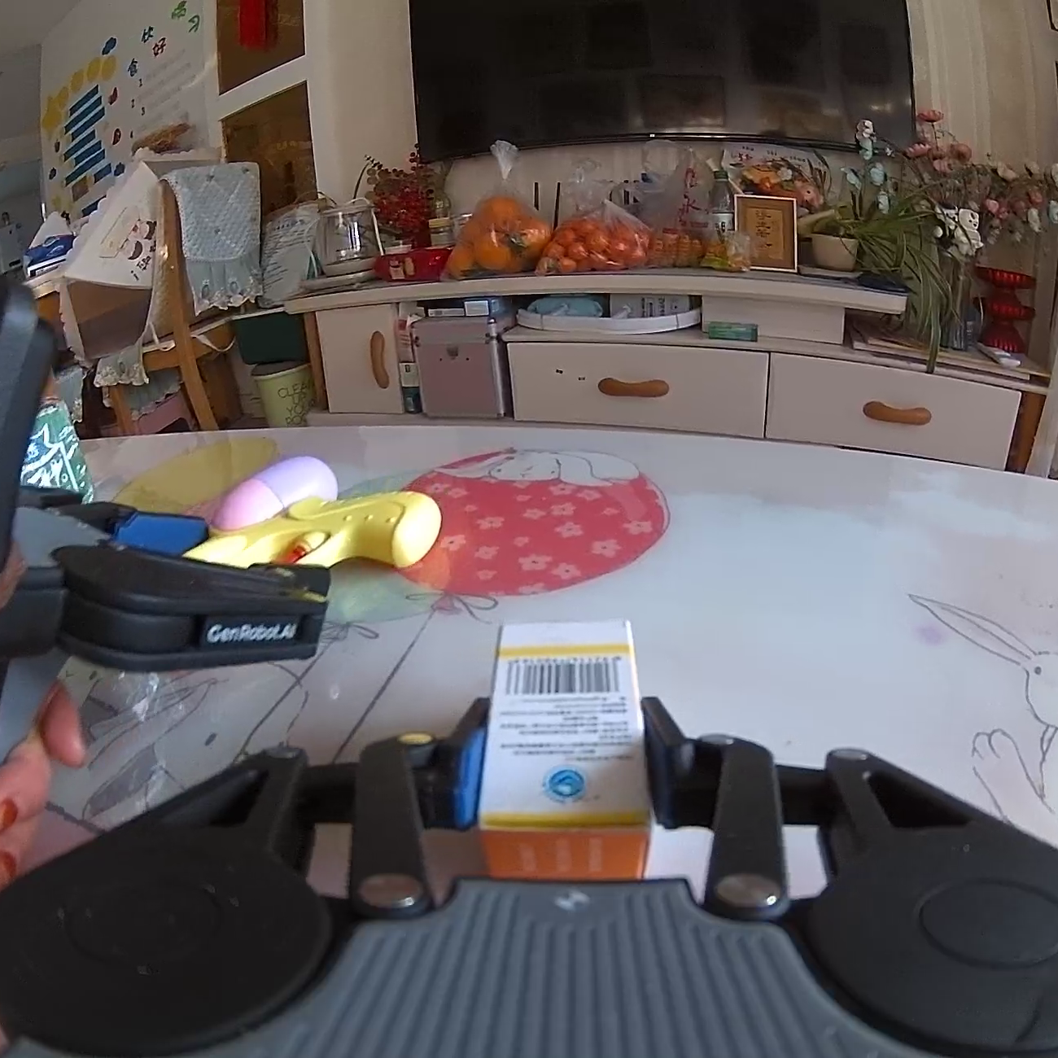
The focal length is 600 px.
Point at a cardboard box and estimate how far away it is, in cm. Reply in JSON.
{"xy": [566, 791], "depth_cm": 9.9}
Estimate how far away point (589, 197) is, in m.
1.388
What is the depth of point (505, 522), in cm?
27.4
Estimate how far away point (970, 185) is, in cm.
107.5
